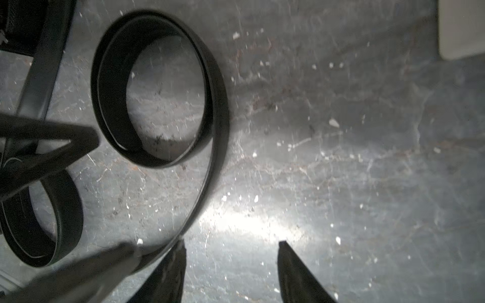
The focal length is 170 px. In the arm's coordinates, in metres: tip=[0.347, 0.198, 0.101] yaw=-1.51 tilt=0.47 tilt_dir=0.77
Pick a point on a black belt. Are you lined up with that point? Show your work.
Black belt: at (142, 26)
Spot straight below the gripper: (264, 193)
Offset right in the image: about -0.126 m
Offset up in the image: about 0.160 m
Image right, in the arm's axes = (cos(yaw), sin(yaw)) = (cos(-1.51), sin(-1.51)) = (0.061, -0.998)
Image up, in the arm's axes = (-sin(yaw), cos(yaw)) = (0.998, 0.061)
Move = offset right * image right + offset up * image up = -0.126 * (0.061, -0.998) + 0.160 * (0.998, 0.061) = (0.152, 0.136) m
New position = tip + move = (0.347, 0.198) + (0.152, 0.136) = (0.499, 0.334) m
Distance to move = sqrt(0.152^2 + 0.136^2) = 0.204 m
Lined up (within 0.02 m)? 0.204 >= 0.02, so no
